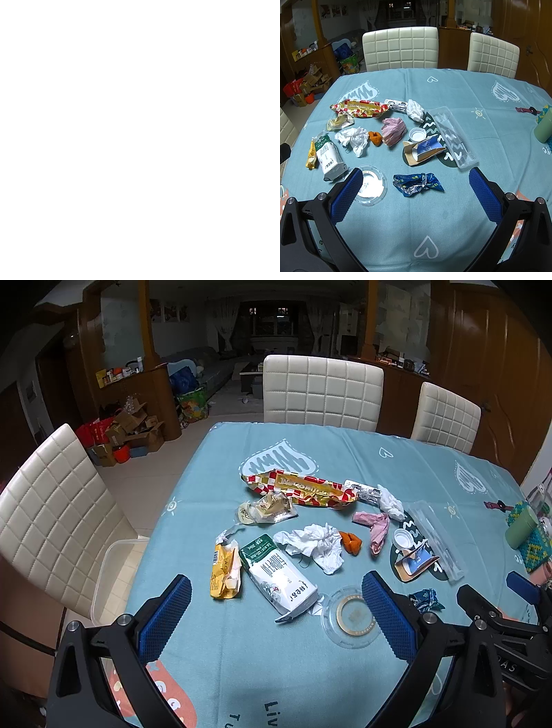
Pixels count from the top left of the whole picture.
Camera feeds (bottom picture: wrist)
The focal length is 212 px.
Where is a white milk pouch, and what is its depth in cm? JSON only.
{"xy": [278, 578], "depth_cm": 23.9}
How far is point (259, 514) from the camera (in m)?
0.32
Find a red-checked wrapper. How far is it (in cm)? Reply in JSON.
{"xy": [304, 489], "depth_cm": 38.2}
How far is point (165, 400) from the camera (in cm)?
173.4
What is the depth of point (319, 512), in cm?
36.1
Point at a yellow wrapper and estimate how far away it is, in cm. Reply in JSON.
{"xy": [224, 573], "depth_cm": 26.6}
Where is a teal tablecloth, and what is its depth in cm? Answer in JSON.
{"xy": [345, 442], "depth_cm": 52.2}
